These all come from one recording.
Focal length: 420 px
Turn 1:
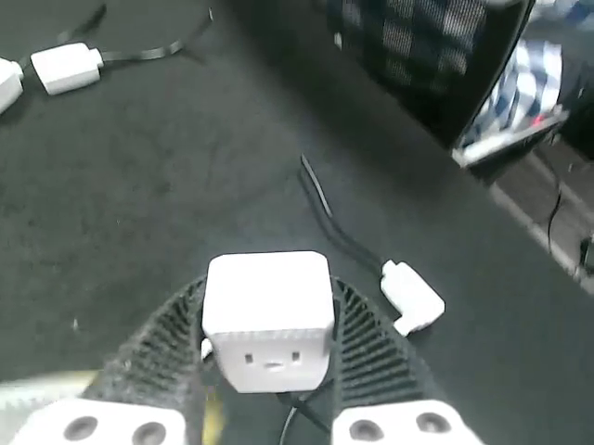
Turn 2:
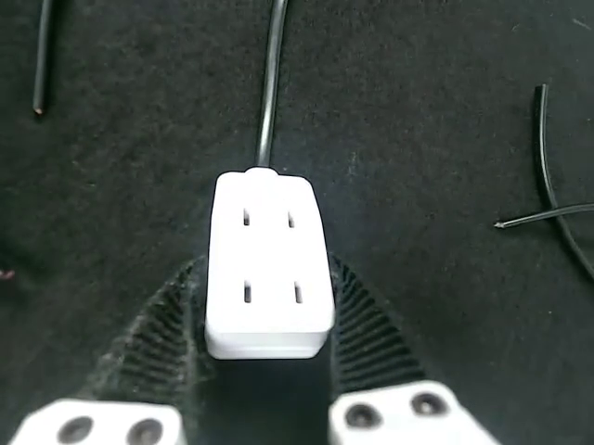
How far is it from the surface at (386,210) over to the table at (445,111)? 52 mm
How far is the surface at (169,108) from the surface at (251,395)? 93 mm
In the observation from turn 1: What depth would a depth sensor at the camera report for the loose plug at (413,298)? 351 mm
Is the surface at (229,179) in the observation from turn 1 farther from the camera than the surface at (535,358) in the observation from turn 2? yes
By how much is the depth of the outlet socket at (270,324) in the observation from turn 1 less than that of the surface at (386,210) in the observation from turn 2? 49 mm
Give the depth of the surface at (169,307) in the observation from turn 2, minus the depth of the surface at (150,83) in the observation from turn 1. -319 mm
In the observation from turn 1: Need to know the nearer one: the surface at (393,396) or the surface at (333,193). the surface at (393,396)
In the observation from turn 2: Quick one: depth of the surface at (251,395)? 129 mm
